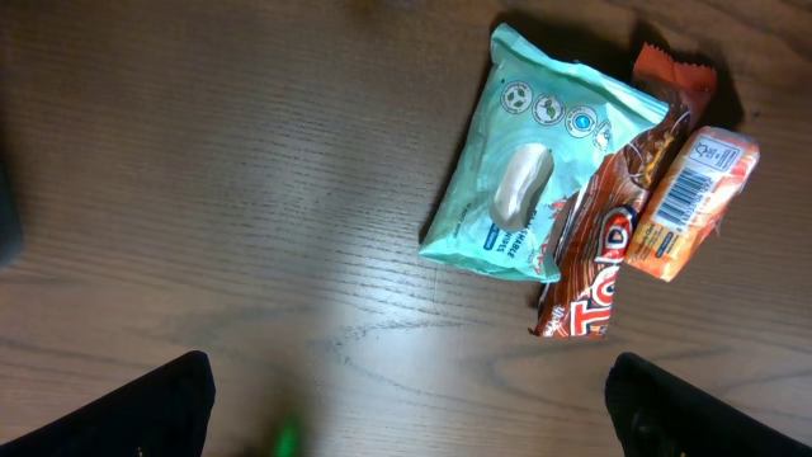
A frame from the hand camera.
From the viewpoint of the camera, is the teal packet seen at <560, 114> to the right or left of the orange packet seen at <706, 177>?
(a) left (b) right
(a)
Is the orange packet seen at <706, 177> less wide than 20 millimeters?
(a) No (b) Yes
(a)
